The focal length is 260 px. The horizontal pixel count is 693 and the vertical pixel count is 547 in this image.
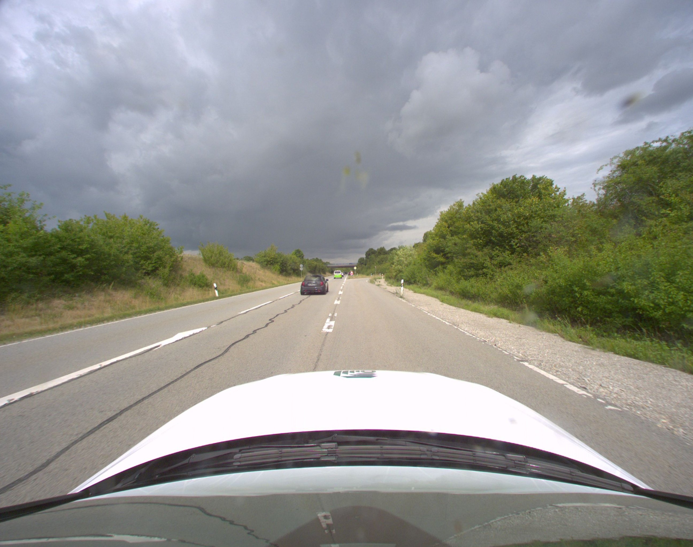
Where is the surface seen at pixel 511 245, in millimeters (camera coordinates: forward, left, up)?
(13985, -8621, 1441)

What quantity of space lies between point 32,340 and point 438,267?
22.4 metres

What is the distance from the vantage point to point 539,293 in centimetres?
806

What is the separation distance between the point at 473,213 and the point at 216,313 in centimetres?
1515

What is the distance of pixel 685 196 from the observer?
8007mm

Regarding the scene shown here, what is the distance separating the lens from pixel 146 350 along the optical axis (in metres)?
5.16

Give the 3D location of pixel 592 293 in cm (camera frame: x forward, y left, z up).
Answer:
(673, -625, -55)

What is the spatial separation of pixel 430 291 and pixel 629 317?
42.1 feet

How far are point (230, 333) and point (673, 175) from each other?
15.3 m

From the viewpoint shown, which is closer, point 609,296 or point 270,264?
point 609,296

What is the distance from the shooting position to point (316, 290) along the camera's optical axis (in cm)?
1682

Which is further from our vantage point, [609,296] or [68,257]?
[68,257]

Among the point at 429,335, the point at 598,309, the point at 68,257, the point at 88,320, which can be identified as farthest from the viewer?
the point at 68,257

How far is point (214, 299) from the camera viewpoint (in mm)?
15265

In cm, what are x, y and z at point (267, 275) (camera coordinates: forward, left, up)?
(4265, 1378, -55)

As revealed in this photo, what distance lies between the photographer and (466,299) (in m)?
13.2

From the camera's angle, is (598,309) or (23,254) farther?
(23,254)

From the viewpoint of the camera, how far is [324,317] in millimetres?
8594

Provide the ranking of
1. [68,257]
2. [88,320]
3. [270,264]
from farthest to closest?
1. [270,264]
2. [68,257]
3. [88,320]

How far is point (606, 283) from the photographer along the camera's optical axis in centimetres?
644

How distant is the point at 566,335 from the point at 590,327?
763 mm

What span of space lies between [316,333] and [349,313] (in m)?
2.84

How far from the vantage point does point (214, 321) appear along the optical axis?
8.29 m
